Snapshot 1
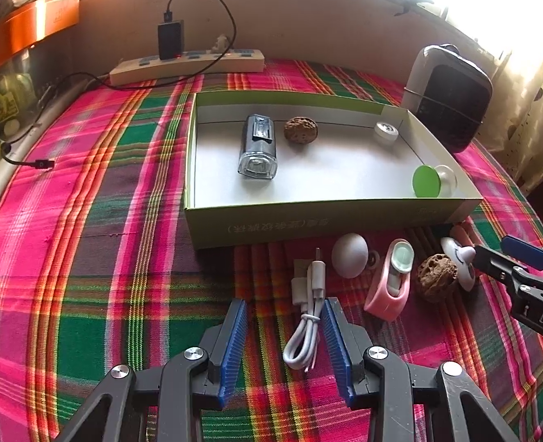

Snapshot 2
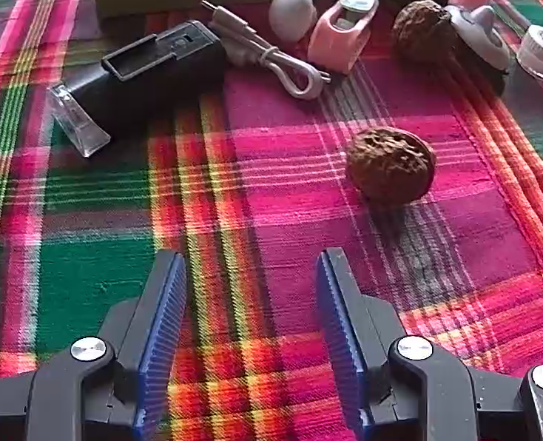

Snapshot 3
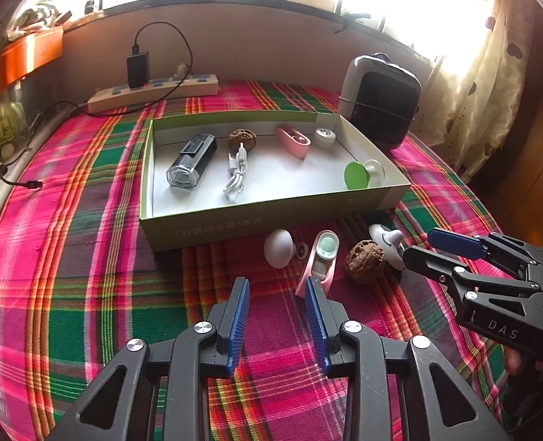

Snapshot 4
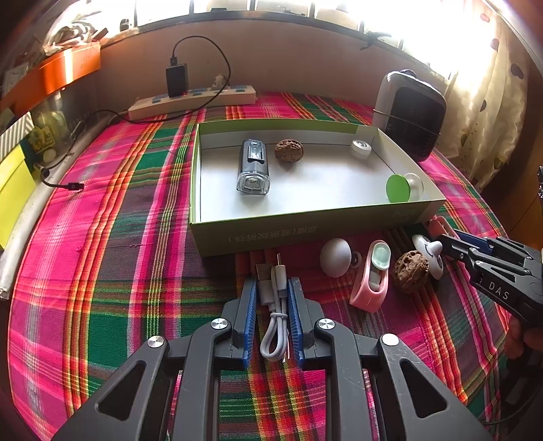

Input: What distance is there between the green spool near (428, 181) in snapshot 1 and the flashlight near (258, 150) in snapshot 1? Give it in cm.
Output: approx 14.6 cm
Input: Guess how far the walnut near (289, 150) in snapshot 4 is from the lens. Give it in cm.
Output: The depth is 20.0 cm.
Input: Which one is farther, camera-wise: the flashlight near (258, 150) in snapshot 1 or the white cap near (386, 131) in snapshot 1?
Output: The farther one is the white cap.
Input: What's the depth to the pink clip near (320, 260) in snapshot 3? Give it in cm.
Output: The camera is 14.3 cm from the pink clip near (320, 260) in snapshot 3.
